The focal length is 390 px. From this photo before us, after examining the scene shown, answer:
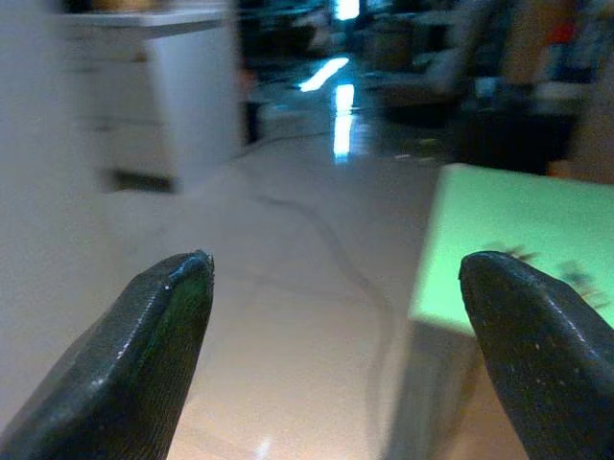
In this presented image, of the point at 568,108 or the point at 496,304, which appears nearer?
the point at 496,304

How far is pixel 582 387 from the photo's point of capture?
0.194ft

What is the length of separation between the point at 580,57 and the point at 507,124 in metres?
0.344

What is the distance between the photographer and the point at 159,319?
0.068 metres

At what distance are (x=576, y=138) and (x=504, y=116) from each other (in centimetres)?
17.3

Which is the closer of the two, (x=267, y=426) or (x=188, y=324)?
(x=188, y=324)

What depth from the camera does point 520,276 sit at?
79 mm

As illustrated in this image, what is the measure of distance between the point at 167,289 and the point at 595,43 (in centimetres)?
133.0

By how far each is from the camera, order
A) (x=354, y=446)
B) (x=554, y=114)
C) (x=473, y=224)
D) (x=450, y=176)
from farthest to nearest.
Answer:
1. (x=554, y=114)
2. (x=354, y=446)
3. (x=450, y=176)
4. (x=473, y=224)

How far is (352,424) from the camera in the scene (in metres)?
0.846

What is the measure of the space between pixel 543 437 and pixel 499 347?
0.019 metres

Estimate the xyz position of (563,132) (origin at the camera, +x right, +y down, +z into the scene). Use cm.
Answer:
(62.7, -24.5, 94.4)

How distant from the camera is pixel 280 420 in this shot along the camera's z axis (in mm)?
848

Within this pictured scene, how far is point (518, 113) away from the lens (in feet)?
3.168

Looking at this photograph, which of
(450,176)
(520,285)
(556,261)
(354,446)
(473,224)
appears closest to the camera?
(520,285)

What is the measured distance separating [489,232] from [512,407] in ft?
1.557

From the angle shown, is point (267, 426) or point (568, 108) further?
point (568, 108)

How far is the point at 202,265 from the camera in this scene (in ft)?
0.302

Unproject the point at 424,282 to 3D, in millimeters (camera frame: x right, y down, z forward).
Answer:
(123, 55, 413)

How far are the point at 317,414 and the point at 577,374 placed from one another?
0.890m

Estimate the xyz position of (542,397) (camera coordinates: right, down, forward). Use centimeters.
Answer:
(4.1, 2.9, 6.8)

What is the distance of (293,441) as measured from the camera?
0.816 meters

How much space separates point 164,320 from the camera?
0.227 ft
